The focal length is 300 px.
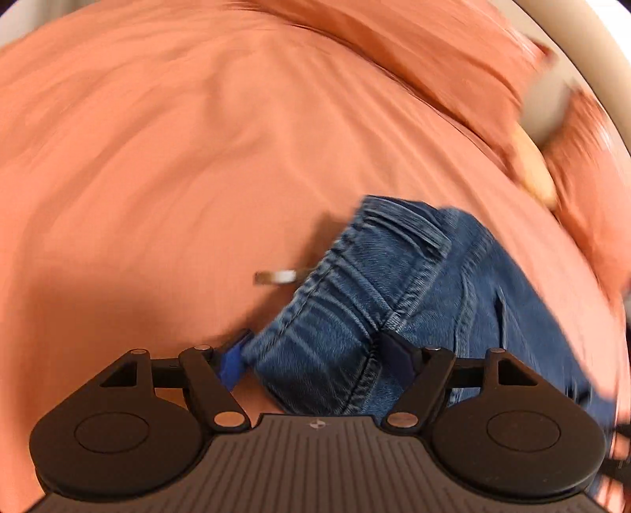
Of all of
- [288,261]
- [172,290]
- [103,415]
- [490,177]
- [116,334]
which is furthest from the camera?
[490,177]

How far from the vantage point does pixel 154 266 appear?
14.6cm

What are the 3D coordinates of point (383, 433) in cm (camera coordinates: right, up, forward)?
(1.4, -3.8, 5.5)

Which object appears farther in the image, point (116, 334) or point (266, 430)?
point (116, 334)

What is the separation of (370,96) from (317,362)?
1.225 ft

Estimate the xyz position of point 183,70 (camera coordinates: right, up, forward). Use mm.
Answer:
(-135, 191, 221)

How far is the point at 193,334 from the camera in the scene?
140 mm

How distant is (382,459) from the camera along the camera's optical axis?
4.8 centimetres

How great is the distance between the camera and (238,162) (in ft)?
0.67

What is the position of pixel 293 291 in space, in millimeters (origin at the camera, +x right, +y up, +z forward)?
(-16, -18, 179)

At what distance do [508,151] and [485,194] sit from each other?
0.26 meters

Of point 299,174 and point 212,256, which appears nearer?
point 212,256

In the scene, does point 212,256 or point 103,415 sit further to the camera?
point 212,256

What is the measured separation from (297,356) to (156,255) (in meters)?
0.10

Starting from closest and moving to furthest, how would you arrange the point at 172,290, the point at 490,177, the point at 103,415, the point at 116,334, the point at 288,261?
the point at 103,415, the point at 116,334, the point at 172,290, the point at 288,261, the point at 490,177

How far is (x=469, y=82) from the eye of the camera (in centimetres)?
44.5

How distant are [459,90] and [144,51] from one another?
544mm

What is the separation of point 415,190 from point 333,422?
273mm

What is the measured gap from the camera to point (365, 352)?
138mm

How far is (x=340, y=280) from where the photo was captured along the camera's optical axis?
0.490ft

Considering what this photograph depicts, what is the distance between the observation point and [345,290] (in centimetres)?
14.8

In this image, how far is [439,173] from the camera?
34.0 centimetres

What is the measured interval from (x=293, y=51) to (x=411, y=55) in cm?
24.7
